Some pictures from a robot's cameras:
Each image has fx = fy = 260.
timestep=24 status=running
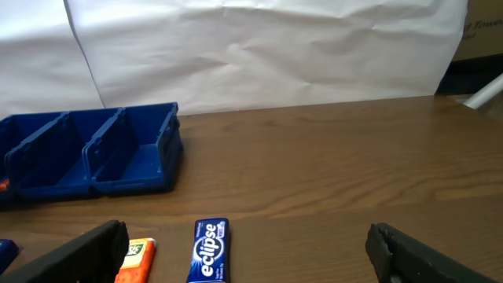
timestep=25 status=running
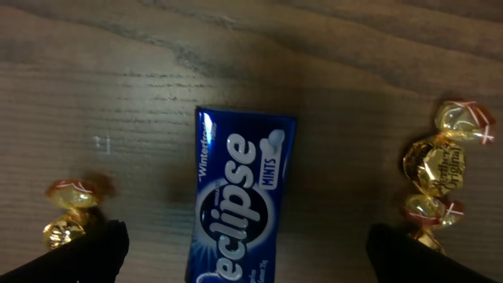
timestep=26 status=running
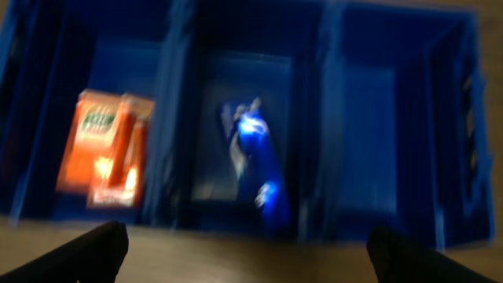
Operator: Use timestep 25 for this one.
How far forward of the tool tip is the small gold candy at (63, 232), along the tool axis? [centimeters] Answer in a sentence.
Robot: The approach-axis offset between the TCP and the small gold candy at (63, 232) is 0.8 cm.
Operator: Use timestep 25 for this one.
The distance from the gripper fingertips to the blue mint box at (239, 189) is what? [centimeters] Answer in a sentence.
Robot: The straight-line distance between the gripper tips and the blue mint box at (239, 189) is 1.5 cm.
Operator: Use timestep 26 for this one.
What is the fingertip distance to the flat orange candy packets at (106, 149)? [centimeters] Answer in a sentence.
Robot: Measured at the fingertips, my distance to the flat orange candy packets at (106, 149) is 12.8 cm.
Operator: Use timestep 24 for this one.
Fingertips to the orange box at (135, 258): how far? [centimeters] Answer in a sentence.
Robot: The orange box at (135, 258) sits 21.8 cm from the gripper's fingertips.
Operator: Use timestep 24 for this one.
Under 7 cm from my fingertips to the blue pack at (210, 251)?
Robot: no
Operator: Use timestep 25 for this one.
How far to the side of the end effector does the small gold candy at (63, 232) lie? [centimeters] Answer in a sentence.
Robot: The arm's lateral step to align the jaws with the small gold candy at (63, 232) is 8.5 cm to the left.
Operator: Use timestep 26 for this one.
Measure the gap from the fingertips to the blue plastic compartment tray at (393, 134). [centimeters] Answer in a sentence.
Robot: The distance from the fingertips to the blue plastic compartment tray at (393, 134) is 19.8 cm.
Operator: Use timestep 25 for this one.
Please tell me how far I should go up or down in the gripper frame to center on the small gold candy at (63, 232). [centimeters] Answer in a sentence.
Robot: According to the wrist camera, the small gold candy at (63, 232) sits relative to the claw's center line at 1.6 cm down.
